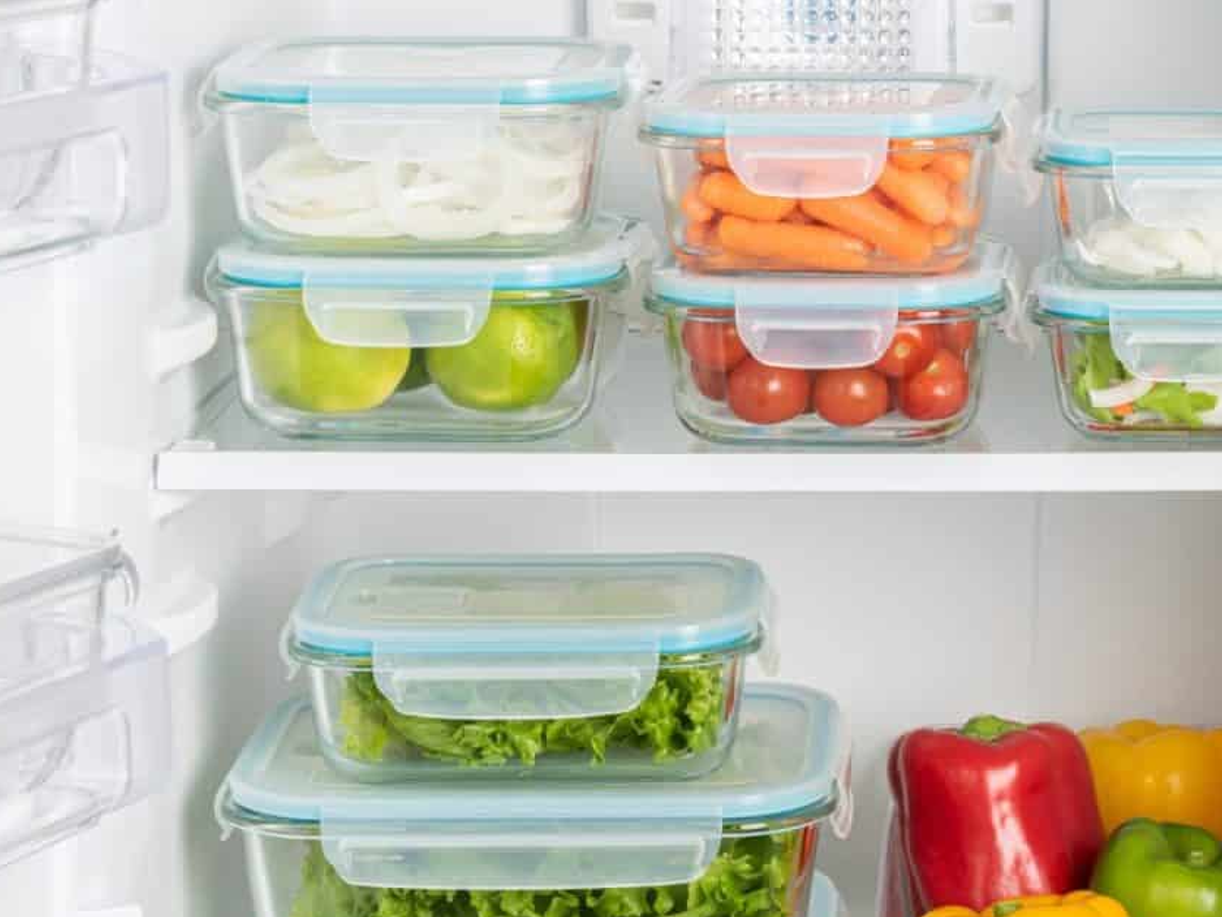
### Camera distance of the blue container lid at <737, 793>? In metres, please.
I'd say 1.49 metres.

